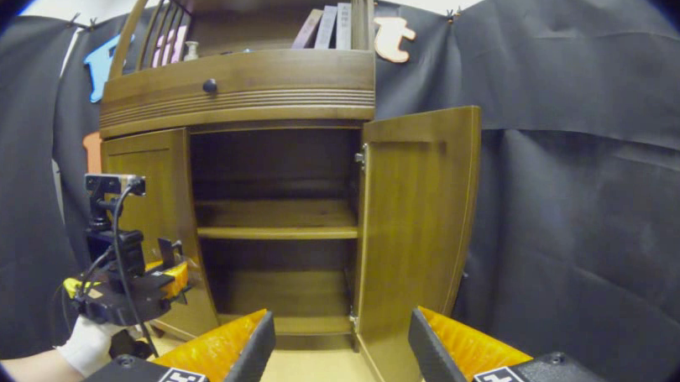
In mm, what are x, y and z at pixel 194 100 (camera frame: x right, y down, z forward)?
(-259, -189, 404)

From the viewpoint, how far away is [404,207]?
0.29 m

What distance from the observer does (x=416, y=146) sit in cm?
24.8

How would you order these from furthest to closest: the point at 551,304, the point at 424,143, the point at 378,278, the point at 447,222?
the point at 551,304 > the point at 378,278 > the point at 424,143 > the point at 447,222

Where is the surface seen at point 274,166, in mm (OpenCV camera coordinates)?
(-200, -87, 804)

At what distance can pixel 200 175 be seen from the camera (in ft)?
2.52

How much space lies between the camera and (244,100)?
415mm

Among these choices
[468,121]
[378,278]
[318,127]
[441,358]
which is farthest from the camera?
[318,127]

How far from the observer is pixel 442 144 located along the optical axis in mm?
200

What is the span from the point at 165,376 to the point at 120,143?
0.52 m

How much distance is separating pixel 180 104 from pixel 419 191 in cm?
43.6

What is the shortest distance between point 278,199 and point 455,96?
946mm

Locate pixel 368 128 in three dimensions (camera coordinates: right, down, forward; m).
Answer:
(0.044, -0.112, 0.407)

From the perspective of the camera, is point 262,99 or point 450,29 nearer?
point 262,99

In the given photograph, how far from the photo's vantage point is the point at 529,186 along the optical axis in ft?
2.40

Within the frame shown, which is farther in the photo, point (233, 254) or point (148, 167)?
point (233, 254)

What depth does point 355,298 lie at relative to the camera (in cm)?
50.1

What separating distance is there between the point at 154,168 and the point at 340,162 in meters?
0.55

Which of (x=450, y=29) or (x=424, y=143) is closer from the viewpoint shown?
(x=424, y=143)

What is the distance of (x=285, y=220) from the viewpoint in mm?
562

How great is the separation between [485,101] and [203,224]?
3.547ft

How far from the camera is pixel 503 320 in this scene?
0.78 m

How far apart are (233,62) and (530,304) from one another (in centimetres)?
112.2
